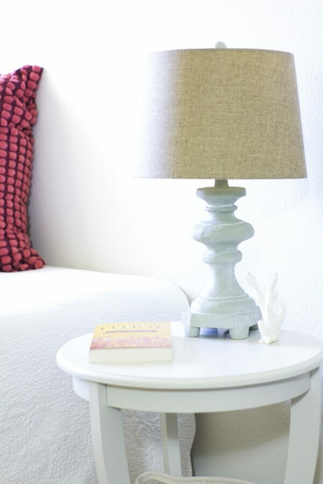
Estimate the camera's range to the table lamp.
(1) 3.52 m
(2) 1.98 m
(2)
How far into the scene is the white coral sculpture, counting from the camera?
(1) 2.13 m
(2) 1.28 m
(3) 0.77 m
(4) 0.46 m
(1)
How much is the distance from the carved lamp foot at pixel x=222, y=267 to the white coral sculpture at pixel x=268, y=310?
(1) 0.06 m
(2) 0.13 m
(2)
